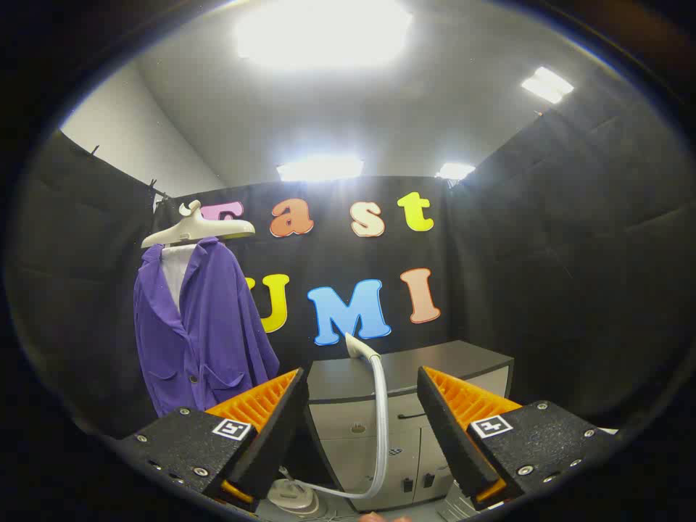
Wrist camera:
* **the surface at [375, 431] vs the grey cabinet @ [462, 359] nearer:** surface at [375, 431]
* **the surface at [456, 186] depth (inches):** 49
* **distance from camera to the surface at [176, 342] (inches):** 17
